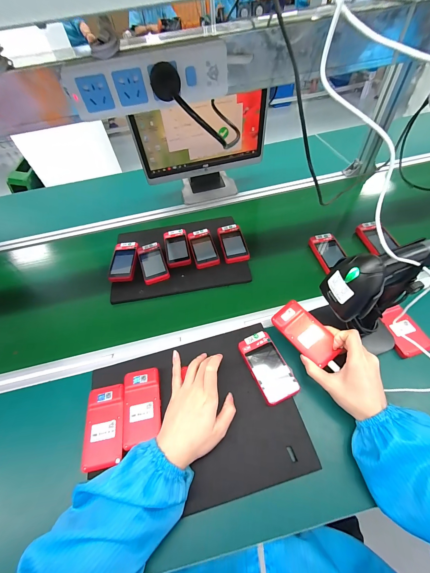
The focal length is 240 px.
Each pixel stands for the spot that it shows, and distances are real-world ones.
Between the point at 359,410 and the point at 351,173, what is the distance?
76.8cm

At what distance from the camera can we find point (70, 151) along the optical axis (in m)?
1.86

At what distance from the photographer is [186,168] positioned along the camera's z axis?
76.2 centimetres

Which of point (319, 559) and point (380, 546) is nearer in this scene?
point (319, 559)

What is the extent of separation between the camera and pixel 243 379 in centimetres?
43.9

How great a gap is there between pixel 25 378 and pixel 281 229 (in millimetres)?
950

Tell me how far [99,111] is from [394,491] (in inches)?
24.49

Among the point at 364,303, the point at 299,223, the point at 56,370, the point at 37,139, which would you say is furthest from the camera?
the point at 37,139

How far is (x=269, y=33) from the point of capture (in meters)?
0.30

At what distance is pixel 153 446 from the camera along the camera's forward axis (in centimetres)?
33.6

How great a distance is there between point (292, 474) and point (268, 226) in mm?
851

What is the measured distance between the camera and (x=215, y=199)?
804 millimetres

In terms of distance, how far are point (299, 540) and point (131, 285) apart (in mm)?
556

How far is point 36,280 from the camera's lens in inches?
40.91

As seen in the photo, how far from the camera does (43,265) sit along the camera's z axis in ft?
3.39

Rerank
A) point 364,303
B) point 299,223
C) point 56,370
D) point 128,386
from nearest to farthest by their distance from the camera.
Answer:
point 364,303 < point 128,386 < point 56,370 < point 299,223

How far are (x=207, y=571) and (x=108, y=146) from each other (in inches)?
99.18

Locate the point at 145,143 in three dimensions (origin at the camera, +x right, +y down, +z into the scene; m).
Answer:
(-0.195, -0.402, 0.678)

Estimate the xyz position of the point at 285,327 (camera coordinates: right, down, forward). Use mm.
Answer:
(131, 76, 446)

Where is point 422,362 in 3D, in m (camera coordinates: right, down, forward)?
(0.369, 0.135, 0.430)

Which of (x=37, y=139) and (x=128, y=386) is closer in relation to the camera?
(x=128, y=386)

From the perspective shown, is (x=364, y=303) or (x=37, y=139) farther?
(x=37, y=139)

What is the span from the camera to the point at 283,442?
0.38 m
